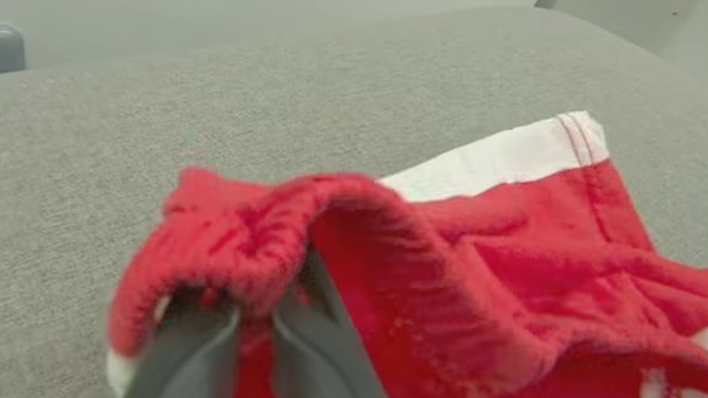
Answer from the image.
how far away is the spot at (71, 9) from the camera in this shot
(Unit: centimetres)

Somewhere near 55.7 cm.

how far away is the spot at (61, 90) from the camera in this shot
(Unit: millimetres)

Its depth is about 286 mm.

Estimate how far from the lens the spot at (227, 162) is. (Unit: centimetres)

Estimated at 26.9 cm.

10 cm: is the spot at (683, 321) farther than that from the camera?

Yes

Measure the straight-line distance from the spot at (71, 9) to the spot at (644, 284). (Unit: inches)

21.7 in or so.

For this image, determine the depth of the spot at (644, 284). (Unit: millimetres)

The depth is 203 mm.

